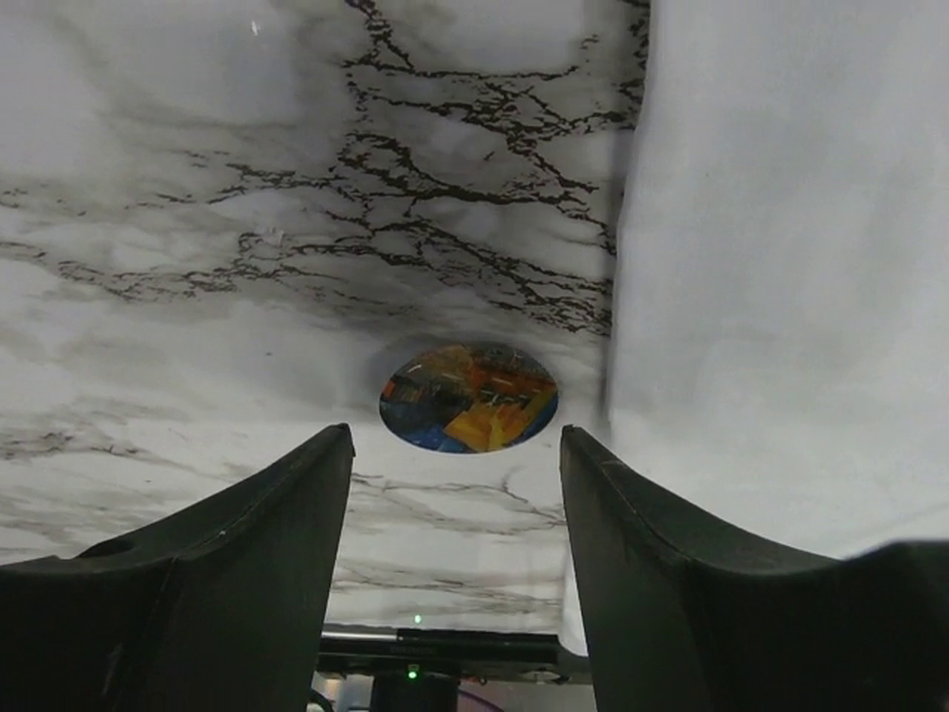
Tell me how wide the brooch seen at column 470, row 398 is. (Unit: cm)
4.3cm
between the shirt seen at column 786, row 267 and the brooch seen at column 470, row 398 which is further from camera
The brooch
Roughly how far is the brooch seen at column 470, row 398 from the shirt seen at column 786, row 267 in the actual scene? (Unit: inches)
2.8in
